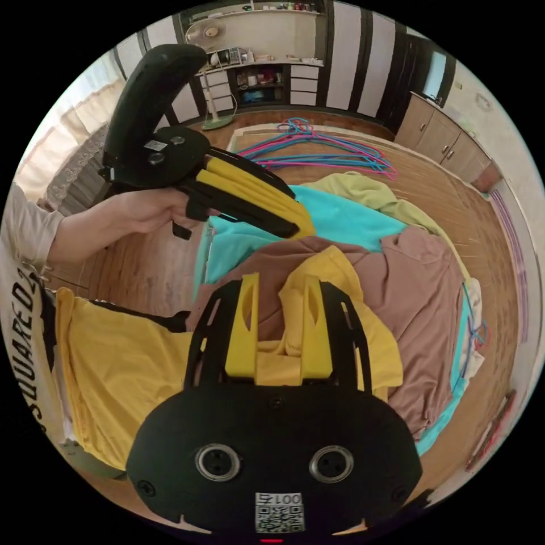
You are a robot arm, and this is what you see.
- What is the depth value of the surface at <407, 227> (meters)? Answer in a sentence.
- Its depth is about 0.243 m.
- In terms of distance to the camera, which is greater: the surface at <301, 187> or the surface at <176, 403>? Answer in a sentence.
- I'd go with the surface at <301, 187>.
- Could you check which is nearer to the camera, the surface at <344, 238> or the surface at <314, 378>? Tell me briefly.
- The surface at <314, 378>, by the look of it.
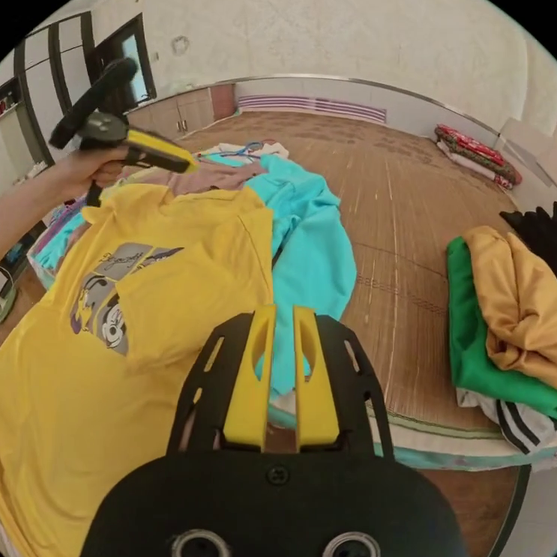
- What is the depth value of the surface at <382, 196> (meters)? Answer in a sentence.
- Its depth is about 0.487 m.
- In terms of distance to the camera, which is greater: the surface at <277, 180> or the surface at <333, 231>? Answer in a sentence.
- I'd go with the surface at <277, 180>.
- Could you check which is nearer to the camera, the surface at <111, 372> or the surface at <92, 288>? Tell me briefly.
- The surface at <111, 372>, by the look of it.
